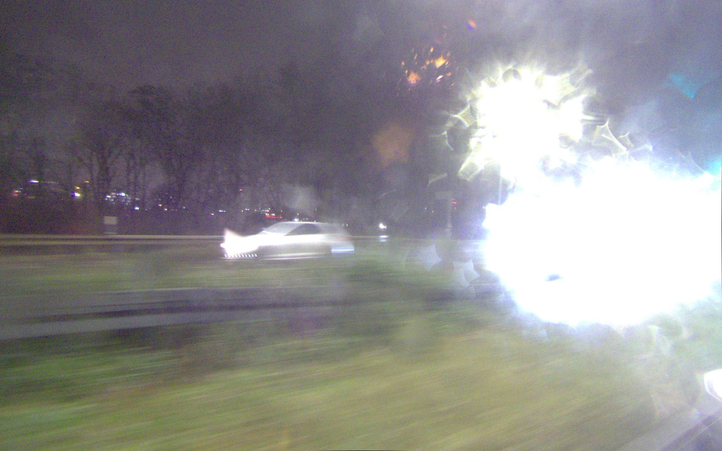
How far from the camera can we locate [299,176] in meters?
20.0

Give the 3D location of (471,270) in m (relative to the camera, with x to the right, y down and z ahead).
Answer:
(1.47, 0.55, 5.03)

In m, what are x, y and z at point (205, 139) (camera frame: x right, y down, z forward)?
(-10.25, -5.50, 23.95)

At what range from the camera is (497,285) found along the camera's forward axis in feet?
16.9

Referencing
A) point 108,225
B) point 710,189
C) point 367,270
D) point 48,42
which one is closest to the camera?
point 48,42

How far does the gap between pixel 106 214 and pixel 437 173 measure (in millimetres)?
19151

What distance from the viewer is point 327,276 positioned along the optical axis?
3790 millimetres

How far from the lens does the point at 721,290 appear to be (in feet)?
25.7

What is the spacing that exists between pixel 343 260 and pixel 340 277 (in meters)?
0.40

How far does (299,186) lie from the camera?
18.9 metres

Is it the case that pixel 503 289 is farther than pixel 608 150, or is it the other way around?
pixel 608 150

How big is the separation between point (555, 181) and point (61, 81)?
23.0 feet

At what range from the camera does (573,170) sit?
644cm

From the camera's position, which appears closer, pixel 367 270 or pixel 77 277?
pixel 77 277

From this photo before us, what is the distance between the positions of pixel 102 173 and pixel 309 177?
35.6 meters

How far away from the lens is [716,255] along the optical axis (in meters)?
6.01

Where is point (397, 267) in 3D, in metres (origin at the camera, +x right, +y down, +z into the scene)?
(0.38, 0.43, 4.15)

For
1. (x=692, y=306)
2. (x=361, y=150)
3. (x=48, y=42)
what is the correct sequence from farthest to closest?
(x=361, y=150)
(x=692, y=306)
(x=48, y=42)

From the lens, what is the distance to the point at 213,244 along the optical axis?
14.6 m

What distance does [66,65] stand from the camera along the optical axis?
63.9 inches

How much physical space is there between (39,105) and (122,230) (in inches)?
587

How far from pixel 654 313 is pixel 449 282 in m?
3.48
